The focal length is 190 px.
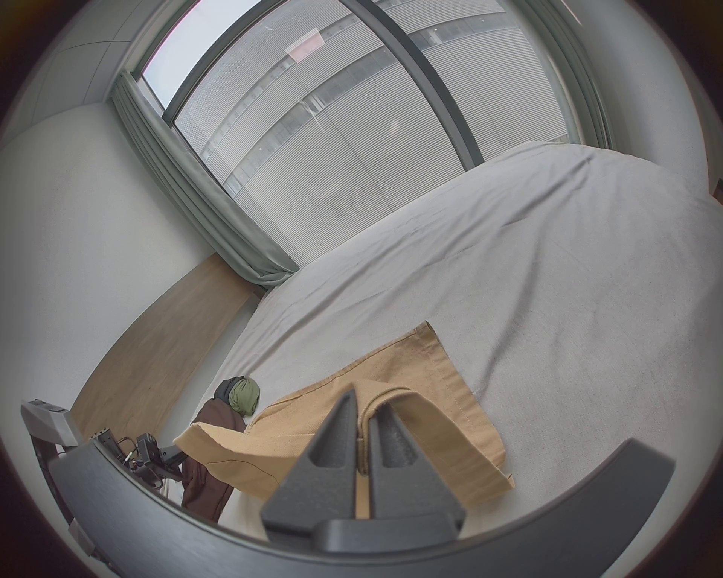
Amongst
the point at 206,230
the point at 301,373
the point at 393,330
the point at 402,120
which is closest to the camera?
the point at 393,330

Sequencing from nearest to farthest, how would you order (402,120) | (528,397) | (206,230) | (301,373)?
(528,397), (301,373), (402,120), (206,230)

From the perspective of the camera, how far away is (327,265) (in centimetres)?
97.1

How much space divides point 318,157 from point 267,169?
1.146ft

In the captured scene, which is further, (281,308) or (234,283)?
(234,283)

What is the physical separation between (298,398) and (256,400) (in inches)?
7.27

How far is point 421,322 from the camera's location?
1.018 feet

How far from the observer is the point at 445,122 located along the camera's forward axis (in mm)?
787

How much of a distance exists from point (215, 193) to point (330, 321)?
117.0 cm

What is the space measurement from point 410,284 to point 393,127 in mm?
976

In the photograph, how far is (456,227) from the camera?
503mm

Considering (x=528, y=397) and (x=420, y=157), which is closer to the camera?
(x=528, y=397)

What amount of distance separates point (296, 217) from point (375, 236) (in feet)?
2.089

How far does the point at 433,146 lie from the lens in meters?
0.906

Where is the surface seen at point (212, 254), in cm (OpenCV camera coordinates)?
(-101.7, -24.0, 113.2)

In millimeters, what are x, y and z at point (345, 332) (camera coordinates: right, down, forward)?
(-38, 102, 456)

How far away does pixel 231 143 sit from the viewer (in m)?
0.940

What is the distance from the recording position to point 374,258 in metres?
0.670

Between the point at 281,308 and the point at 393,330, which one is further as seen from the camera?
the point at 281,308

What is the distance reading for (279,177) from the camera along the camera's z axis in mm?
1068

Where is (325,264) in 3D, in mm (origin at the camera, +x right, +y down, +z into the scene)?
(-186, -127, 1002)

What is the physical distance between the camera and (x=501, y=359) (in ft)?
0.676

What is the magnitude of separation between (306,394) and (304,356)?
0.420 feet
